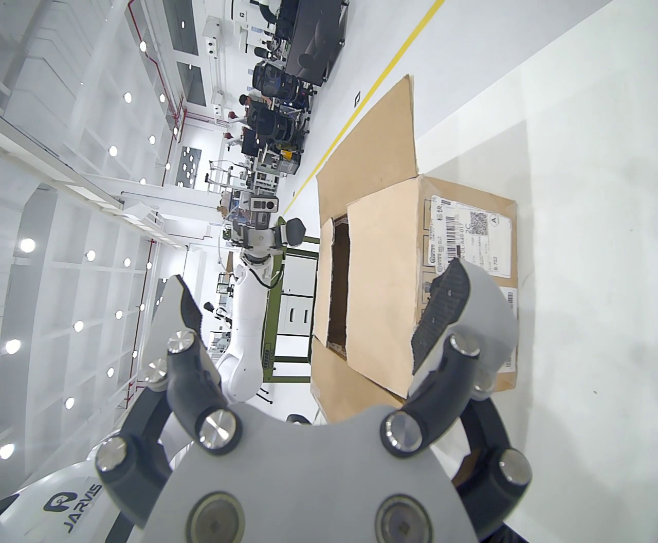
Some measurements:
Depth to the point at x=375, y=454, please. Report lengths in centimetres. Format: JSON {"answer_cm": 5.6}
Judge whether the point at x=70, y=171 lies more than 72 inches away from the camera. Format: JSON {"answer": true}
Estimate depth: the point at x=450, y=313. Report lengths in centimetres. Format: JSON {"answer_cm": 8.4}
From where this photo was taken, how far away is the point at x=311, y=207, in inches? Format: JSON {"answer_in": 131.3}
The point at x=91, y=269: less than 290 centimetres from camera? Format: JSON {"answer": false}
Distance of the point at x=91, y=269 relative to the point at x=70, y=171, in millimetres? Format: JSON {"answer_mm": 2161}
